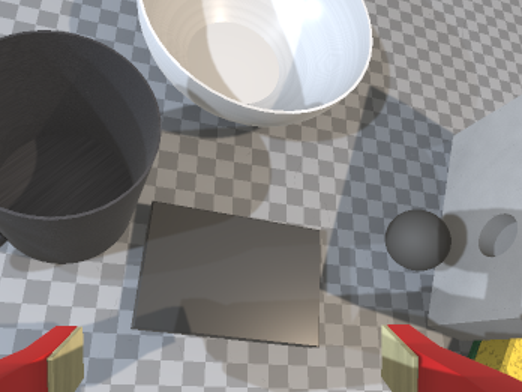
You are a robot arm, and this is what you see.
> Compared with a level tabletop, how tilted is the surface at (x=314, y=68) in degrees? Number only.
45
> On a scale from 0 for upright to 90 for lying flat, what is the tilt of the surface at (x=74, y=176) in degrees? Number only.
90
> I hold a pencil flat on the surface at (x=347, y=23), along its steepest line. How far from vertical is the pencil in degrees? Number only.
15
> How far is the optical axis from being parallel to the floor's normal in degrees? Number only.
29
